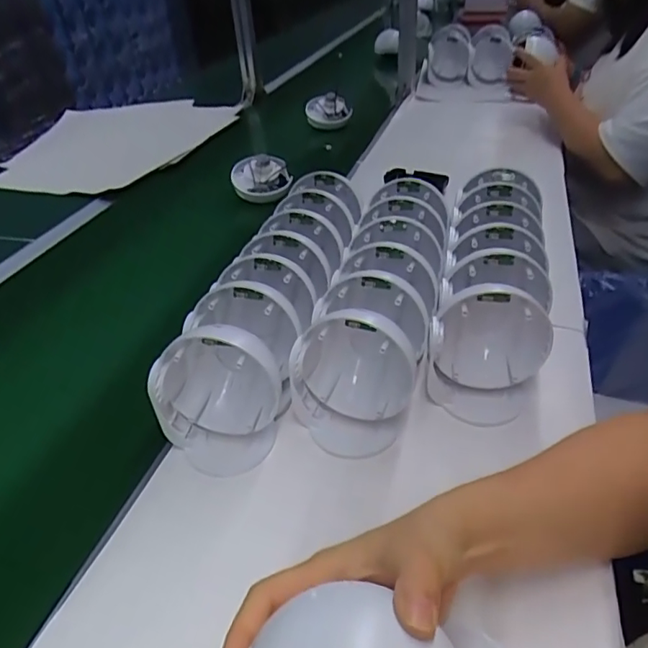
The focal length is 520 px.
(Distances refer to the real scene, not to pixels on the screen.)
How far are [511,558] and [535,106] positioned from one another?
933 millimetres

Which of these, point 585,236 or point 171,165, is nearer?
point 585,236

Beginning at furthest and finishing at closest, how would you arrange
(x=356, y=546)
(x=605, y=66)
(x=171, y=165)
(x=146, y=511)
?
(x=171, y=165)
(x=605, y=66)
(x=146, y=511)
(x=356, y=546)

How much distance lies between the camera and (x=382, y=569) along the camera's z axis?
0.277 meters

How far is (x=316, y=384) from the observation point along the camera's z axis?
0.505m

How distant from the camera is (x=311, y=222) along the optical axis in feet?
2.003

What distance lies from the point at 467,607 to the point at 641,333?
719 millimetres

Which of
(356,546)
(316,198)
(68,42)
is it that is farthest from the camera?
(68,42)

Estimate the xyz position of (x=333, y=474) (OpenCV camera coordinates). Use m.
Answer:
(0.008, 0.138, 0.482)

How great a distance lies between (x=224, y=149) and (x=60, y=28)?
1.580 m

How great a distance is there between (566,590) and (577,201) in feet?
2.455

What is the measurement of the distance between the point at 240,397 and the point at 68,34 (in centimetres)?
240.3

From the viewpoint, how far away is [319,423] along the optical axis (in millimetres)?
511

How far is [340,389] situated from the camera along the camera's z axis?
1.682 feet

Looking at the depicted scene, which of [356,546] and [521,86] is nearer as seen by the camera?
[356,546]

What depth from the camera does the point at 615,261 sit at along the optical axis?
3.313 ft

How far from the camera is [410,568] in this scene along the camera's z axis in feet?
0.814

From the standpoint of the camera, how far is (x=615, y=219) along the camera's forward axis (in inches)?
37.15

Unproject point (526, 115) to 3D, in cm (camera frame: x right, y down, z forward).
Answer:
(39.9, -41.0, 103.1)

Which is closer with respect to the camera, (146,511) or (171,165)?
(146,511)

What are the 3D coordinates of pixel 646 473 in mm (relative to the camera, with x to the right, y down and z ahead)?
(216, 100, 351)

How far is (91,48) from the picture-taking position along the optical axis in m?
2.433

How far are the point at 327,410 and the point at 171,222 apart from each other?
32.14 inches
